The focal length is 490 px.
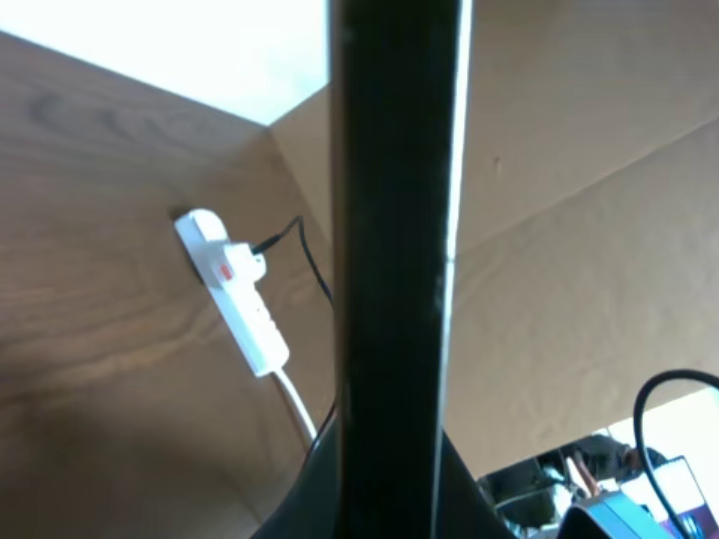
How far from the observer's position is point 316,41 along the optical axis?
0.78 meters

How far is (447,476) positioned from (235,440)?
0.46 meters

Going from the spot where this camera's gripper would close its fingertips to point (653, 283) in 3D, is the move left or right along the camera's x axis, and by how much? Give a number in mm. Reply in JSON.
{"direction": "right", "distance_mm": 498}

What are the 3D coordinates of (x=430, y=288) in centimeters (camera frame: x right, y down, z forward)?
(0.7, 0.2, 4.9)

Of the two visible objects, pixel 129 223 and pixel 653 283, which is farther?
pixel 653 283

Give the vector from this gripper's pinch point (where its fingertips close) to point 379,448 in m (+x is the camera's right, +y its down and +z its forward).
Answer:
(-0.002, -0.013, -0.039)

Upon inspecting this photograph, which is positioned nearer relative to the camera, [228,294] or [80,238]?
[80,238]

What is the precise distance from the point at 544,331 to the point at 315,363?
17.14 inches

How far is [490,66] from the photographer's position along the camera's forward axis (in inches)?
33.27

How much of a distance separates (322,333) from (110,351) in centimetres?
39.2

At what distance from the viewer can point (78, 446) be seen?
349mm

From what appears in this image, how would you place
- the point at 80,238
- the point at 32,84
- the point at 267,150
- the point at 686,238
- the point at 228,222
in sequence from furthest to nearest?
1. the point at 267,150
2. the point at 686,238
3. the point at 228,222
4. the point at 32,84
5. the point at 80,238

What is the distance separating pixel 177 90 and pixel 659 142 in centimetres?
76.8

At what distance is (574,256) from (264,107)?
624mm

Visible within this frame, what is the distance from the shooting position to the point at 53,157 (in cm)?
45.7

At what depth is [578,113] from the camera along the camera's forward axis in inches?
31.92

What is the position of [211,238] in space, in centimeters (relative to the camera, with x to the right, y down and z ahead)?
(-16.7, -3.5, 56.4)

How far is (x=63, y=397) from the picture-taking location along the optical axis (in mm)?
356

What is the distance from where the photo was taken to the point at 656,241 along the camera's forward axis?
2.600 feet

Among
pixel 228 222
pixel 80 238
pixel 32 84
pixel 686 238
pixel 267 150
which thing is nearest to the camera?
pixel 80 238

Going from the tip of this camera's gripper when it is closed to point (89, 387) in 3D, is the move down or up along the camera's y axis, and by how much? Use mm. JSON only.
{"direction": "down", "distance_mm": 55}

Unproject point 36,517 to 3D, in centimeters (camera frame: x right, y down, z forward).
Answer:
(-19.7, 15.1, 30.5)

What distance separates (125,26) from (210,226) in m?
0.24

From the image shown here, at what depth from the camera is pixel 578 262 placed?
32.92 inches

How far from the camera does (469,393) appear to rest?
940 mm

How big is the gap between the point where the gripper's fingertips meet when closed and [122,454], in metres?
0.35
